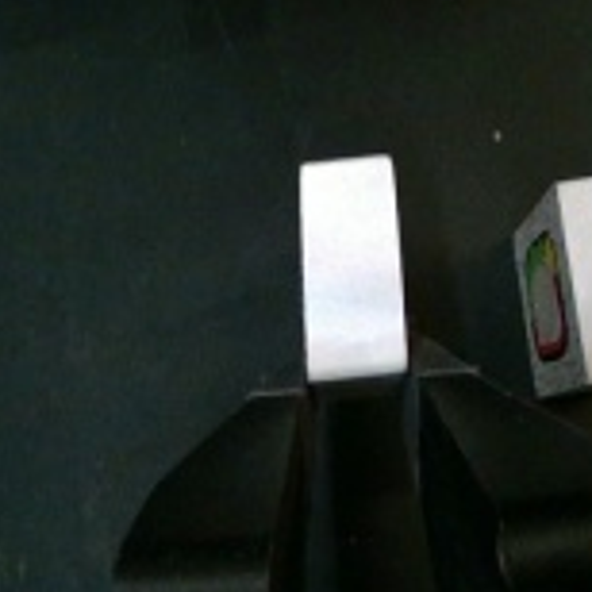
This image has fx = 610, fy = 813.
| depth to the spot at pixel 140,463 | 19 cm. |
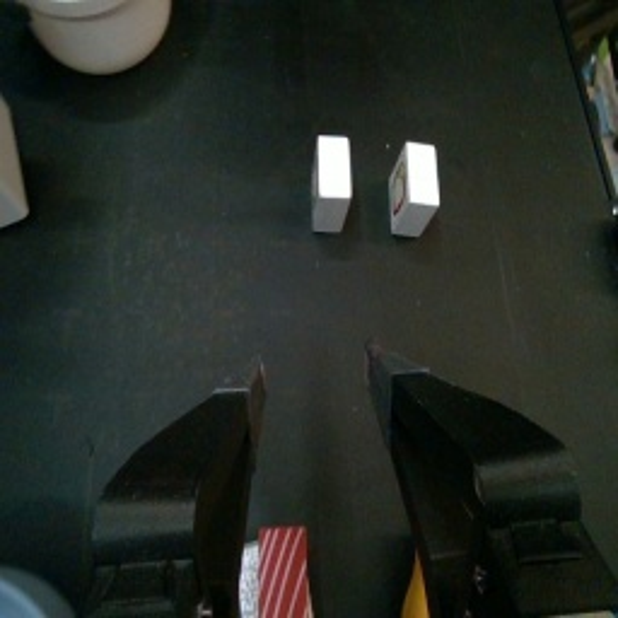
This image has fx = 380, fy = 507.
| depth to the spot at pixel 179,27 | 31 cm. |
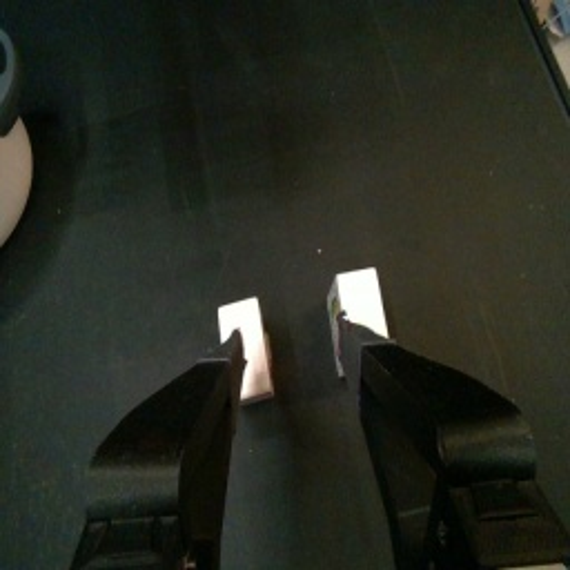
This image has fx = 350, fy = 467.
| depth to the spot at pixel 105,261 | 22 cm. |
